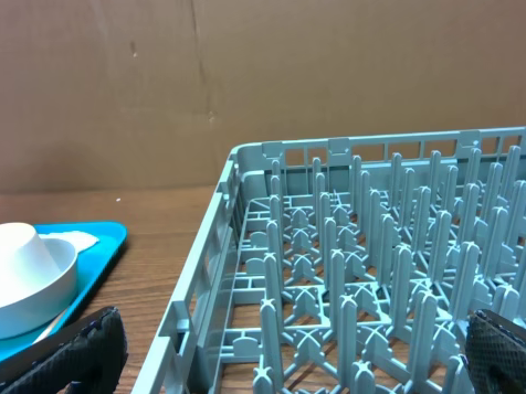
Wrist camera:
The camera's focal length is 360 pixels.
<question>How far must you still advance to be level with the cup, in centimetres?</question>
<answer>About 19.6 centimetres along the axis.</answer>
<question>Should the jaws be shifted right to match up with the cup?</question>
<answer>No</answer>
